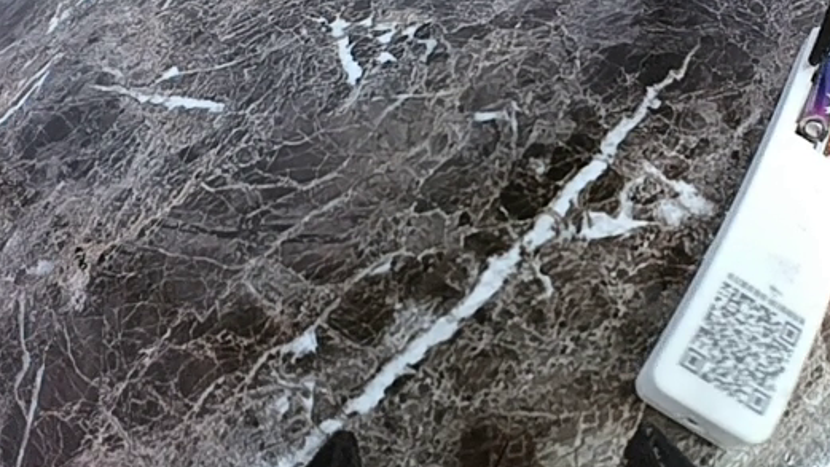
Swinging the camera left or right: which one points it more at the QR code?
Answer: Right
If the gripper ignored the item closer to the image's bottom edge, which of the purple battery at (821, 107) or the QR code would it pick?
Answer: The purple battery
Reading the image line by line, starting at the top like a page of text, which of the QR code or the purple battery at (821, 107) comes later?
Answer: The QR code
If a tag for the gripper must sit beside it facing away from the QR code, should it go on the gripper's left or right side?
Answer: Left
